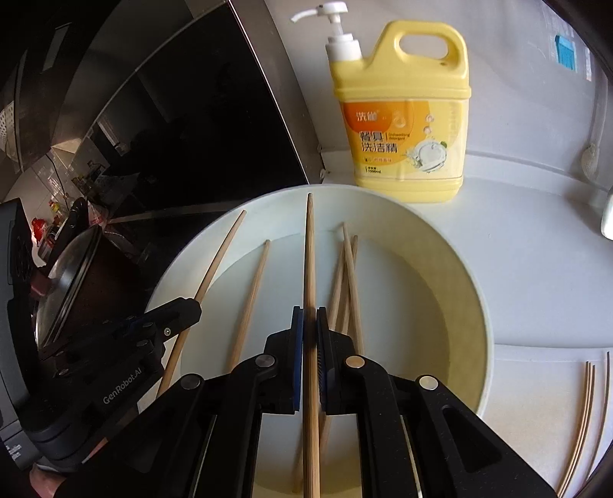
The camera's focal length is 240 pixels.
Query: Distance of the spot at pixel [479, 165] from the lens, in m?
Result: 0.253
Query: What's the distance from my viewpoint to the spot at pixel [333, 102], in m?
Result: 0.270
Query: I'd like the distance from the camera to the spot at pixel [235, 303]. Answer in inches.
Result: 9.4
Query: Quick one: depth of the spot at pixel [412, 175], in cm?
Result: 23.4
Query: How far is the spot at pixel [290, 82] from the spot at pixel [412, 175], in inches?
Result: 7.5
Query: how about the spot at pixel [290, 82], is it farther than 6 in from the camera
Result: Yes.
